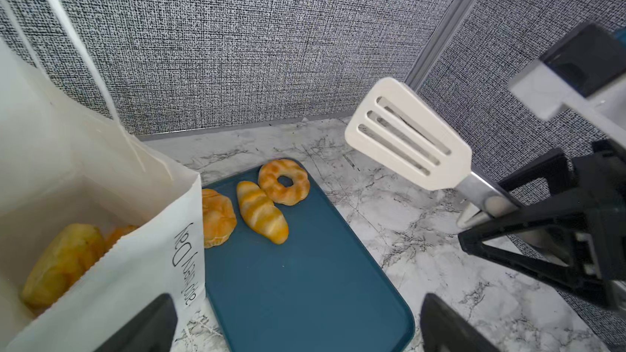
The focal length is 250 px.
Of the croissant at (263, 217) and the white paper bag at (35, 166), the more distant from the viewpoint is the croissant.
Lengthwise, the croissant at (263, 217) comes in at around 12.5 centimeters.
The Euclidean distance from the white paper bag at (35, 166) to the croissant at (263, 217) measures 28.5 centimeters.
